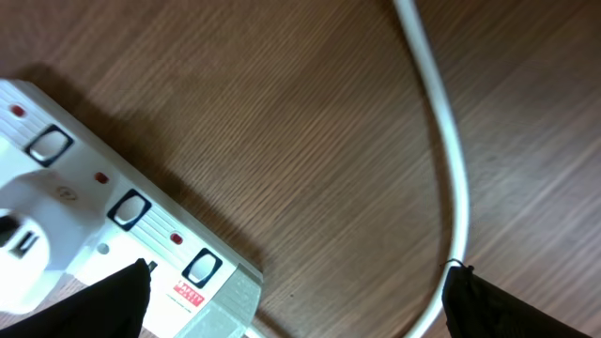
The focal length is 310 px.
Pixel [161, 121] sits 7.4 inches from the camera.
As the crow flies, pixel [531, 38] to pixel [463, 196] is 4.2 inches.
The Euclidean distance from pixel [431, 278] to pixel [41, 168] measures 9.9 inches.
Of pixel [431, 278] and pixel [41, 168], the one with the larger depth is pixel [431, 278].
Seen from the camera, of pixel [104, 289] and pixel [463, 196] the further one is pixel [463, 196].
